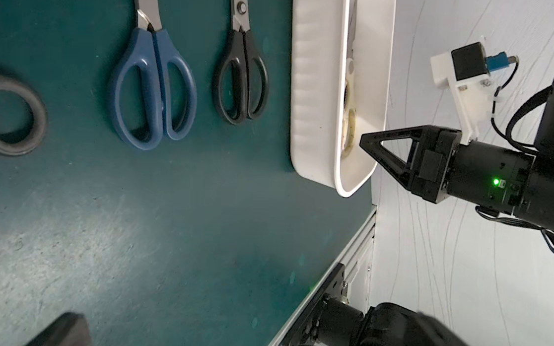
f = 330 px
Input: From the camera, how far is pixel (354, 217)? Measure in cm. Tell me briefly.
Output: From where the picture was taken, pixel (354, 217) is about 64.9 centimetres away.
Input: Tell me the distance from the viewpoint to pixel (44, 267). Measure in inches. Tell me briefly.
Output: The distance between the lens and pixel (44, 267) is 6.9 inches.
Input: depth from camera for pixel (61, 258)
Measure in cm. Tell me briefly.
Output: The distance between the lens and pixel (61, 258) is 18.2 centimetres.
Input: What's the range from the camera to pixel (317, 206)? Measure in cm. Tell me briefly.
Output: Pixel (317, 206) lies at roughly 48.9 centimetres from the camera.
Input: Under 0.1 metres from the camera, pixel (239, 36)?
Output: Nope
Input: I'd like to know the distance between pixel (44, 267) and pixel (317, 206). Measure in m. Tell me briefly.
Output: In the real scene, pixel (44, 267) and pixel (317, 206) are separated by 0.364 metres, point to point.
